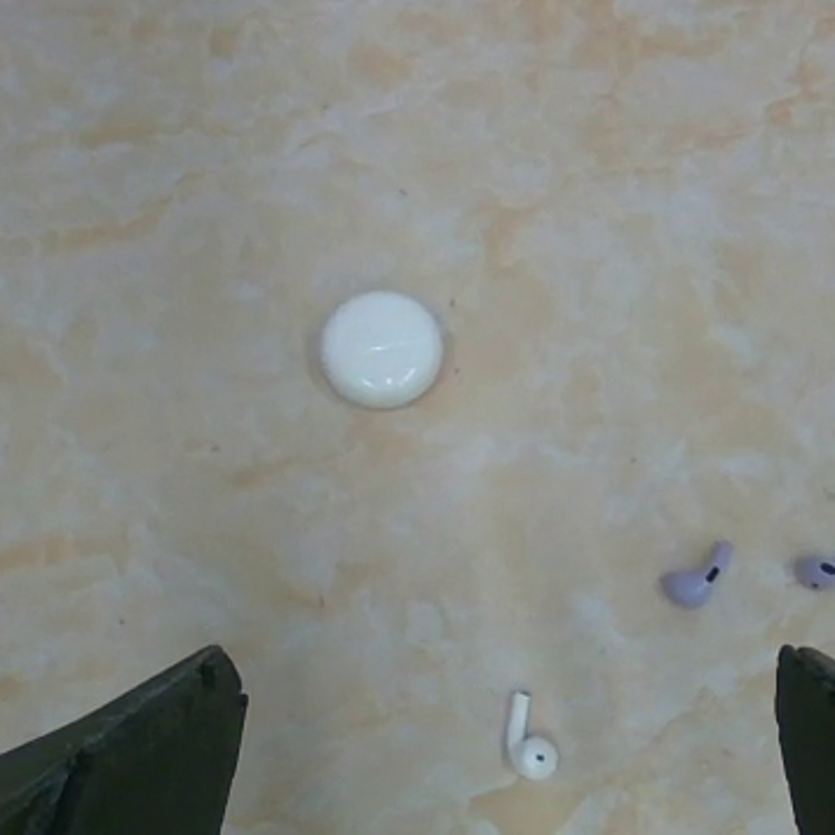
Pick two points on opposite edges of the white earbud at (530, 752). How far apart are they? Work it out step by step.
True span ≈ 2.8 cm
Edge pixels: (509, 708), (543, 778)
Span in pixels = √((543 − 509)² + (778 − 708)²) = 78 px
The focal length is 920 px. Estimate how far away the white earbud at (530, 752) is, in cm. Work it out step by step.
Distance = focal length × true span ÷ span in pixels = 920 × 2.8 ÷ 78 = 33.0 cm
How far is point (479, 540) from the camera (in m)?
0.362
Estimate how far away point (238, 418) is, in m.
0.372
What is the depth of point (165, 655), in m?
0.344
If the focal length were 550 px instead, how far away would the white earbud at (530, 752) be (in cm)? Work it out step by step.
Distance = focal length × true span ÷ span in pixels = 550 × 2.8 ÷ 78 = 19.7 cm
